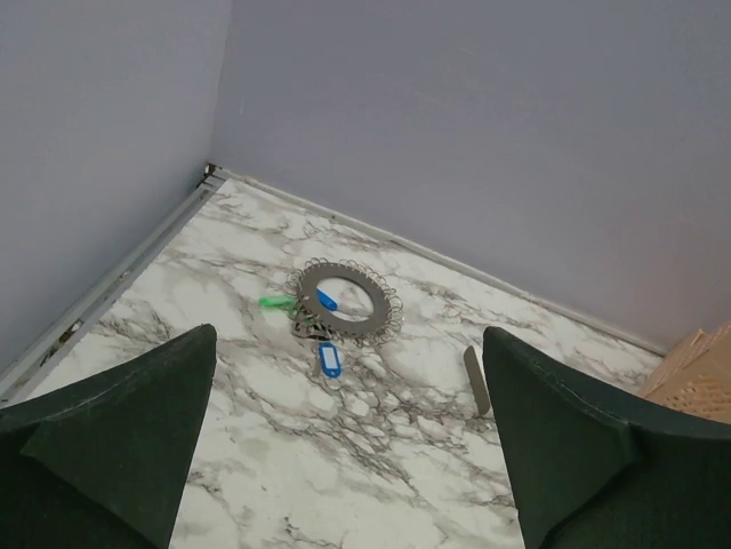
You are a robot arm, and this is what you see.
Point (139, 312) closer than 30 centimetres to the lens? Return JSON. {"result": false}
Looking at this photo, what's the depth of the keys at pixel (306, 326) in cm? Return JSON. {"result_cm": 56.1}
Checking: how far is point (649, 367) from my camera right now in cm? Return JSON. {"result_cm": 79.3}
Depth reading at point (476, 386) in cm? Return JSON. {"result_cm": 58.1}
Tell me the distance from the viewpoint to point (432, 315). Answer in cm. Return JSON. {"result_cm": 67.4}
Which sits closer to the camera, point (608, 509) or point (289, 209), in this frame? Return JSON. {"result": "point (608, 509)"}
